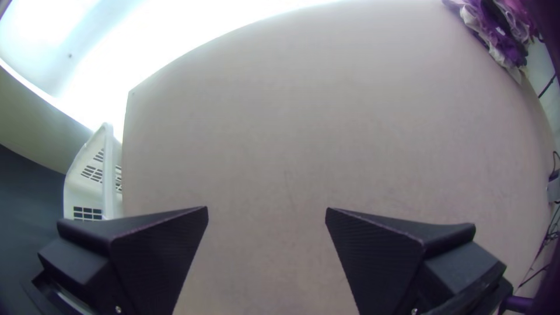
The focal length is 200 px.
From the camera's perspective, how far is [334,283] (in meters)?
0.191

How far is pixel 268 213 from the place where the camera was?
0.778 ft

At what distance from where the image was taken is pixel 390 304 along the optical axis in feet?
0.156

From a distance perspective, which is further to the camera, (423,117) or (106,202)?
(106,202)

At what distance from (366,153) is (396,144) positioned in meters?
0.046

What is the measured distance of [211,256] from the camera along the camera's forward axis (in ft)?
0.772

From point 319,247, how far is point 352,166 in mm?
103

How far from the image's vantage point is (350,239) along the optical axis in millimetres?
80

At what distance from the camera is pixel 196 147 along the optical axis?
294mm

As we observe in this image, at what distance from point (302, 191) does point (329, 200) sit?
3.5cm

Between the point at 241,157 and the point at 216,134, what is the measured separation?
0.190ft

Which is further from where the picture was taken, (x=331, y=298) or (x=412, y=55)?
(x=412, y=55)

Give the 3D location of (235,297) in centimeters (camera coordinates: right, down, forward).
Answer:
(-3.8, 17.3, 21.0)

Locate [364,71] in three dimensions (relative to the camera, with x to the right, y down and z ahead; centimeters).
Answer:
(15.6, -14.2, 26.8)

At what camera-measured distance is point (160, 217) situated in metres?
0.069

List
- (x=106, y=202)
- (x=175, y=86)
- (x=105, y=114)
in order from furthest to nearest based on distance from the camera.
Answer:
(x=105, y=114) → (x=175, y=86) → (x=106, y=202)

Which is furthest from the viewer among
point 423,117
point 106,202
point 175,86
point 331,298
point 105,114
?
point 105,114

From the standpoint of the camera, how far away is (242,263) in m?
0.224

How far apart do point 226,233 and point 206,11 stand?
0.535 m

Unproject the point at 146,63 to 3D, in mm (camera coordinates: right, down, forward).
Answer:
(-366, -298, 485)

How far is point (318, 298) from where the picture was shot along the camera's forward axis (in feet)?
0.621

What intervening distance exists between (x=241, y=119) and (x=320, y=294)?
10.13 inches

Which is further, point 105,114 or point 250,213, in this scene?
point 105,114
